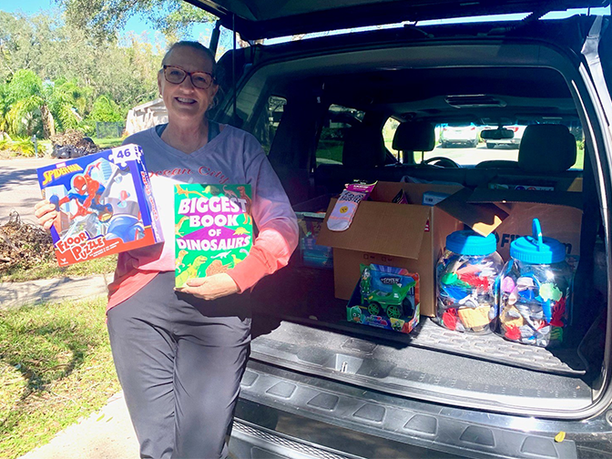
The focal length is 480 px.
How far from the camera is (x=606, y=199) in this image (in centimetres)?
144

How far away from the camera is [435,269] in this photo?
2.33 m

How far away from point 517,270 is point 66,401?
7.82ft

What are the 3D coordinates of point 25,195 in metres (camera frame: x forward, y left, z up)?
(10.01, 5.77, 0.70)

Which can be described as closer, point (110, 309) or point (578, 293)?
point (110, 309)

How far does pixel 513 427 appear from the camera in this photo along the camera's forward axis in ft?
4.64

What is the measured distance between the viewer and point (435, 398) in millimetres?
1563

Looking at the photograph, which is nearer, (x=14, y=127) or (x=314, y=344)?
(x=314, y=344)

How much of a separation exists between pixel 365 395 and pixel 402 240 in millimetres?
796

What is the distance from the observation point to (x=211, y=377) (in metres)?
1.68

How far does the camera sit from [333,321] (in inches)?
87.5

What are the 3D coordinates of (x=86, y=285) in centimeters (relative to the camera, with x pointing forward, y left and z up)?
(438, 198, -51)

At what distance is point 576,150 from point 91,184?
282cm

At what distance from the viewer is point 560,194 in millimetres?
2484

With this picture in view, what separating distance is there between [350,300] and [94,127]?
3434 centimetres

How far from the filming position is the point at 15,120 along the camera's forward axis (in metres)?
23.8

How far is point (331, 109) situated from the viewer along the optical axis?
335cm

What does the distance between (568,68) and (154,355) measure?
1747 mm

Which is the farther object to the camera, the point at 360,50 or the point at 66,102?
the point at 66,102

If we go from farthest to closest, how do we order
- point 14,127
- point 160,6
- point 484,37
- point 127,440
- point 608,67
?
point 14,127, point 160,6, point 127,440, point 484,37, point 608,67

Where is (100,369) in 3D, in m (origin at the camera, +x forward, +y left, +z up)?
(2.90, 1.23, -0.83)

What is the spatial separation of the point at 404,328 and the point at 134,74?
177 ft

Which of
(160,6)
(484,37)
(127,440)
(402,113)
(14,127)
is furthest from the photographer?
(14,127)
